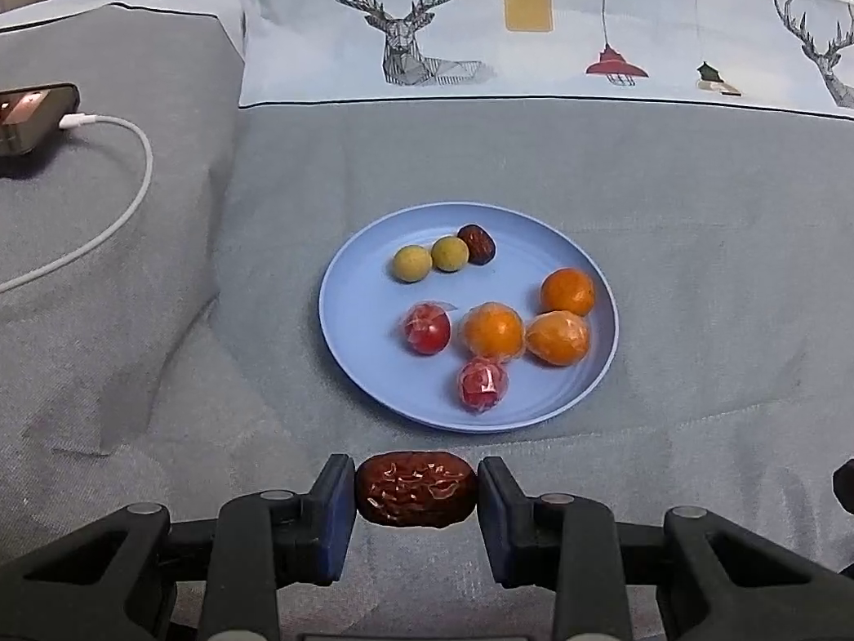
Query: Suppose the dark red date slid a tiny bit right within the picture. Would its on-screen distance from the phone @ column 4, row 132 grow?
Options: yes | no
Result: yes
Query: When the phone is pulled away from the dark red date, which side of the phone goes first, left or right?
Options: right | left
Result: left
Query: Suppose you list the objects from nearest to farthest relative to the camera. Is the dark red date listed earlier than the phone?
Options: no | yes
Result: yes
